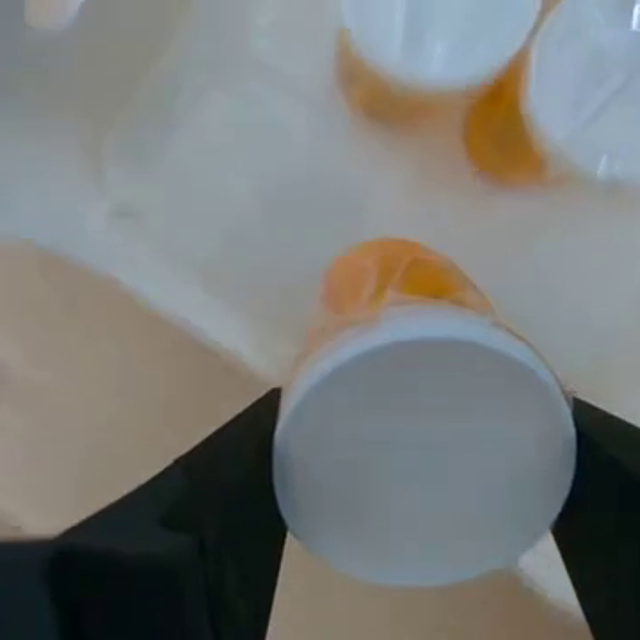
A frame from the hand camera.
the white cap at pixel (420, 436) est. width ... 44 millimetres
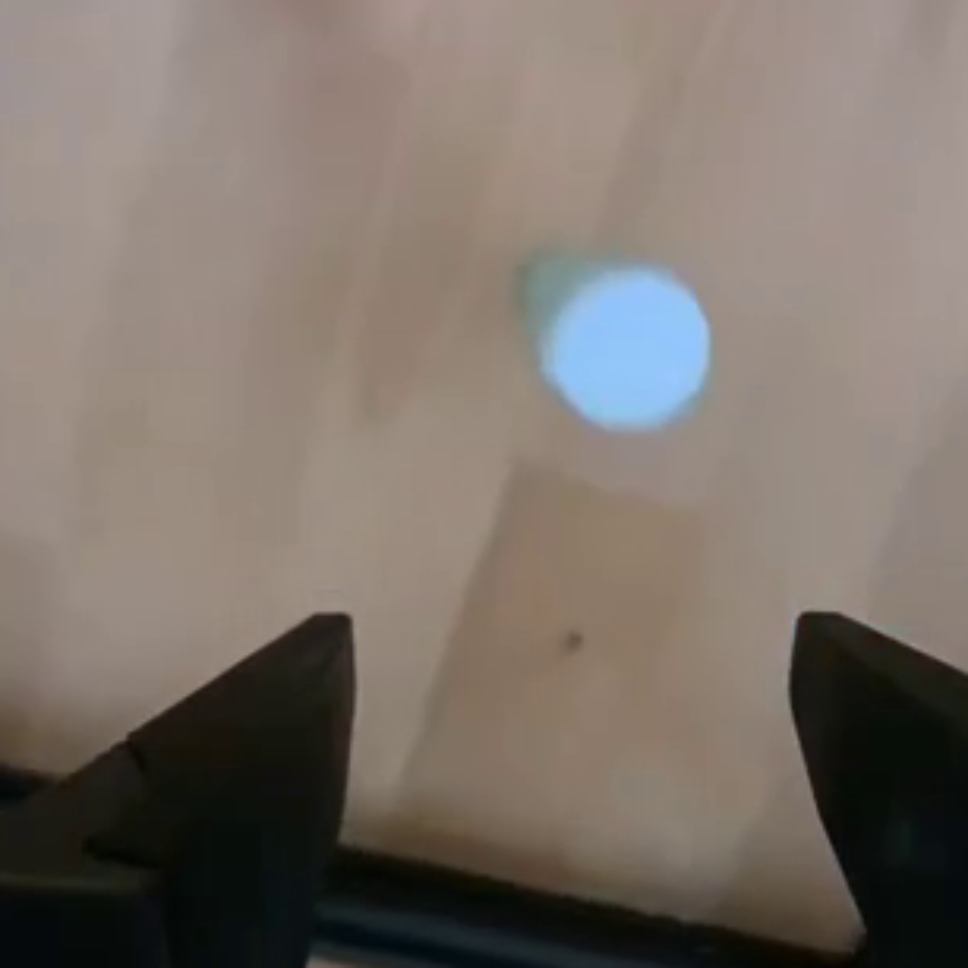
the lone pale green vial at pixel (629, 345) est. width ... 29 millimetres
